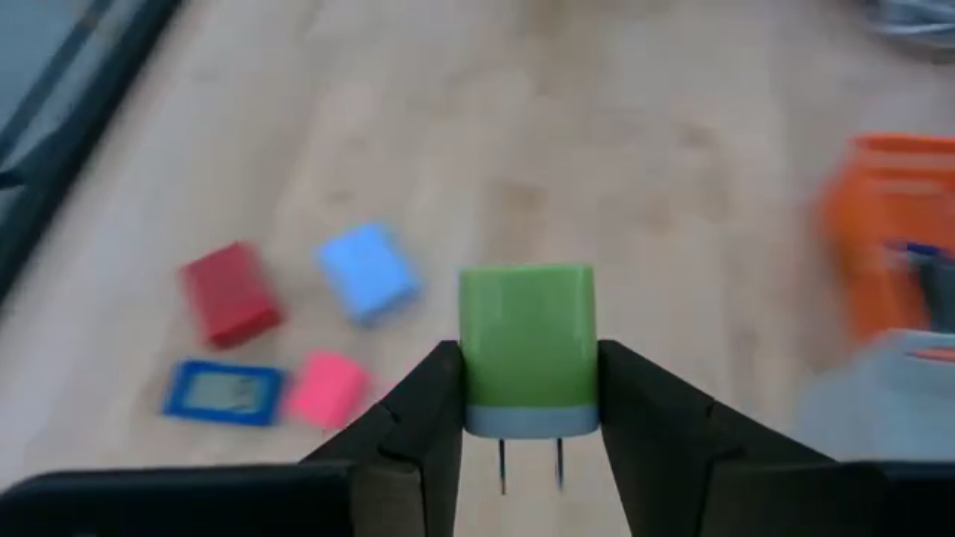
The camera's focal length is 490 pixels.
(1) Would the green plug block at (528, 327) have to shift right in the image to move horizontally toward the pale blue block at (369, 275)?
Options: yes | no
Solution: no
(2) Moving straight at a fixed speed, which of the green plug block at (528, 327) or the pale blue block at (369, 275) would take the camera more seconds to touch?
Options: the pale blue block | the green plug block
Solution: the pale blue block
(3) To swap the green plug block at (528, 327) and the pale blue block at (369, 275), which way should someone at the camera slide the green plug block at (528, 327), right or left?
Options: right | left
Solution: left
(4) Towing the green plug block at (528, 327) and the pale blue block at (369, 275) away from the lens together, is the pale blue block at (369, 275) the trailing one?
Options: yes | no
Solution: no
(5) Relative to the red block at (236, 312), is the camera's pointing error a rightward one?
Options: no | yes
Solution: yes
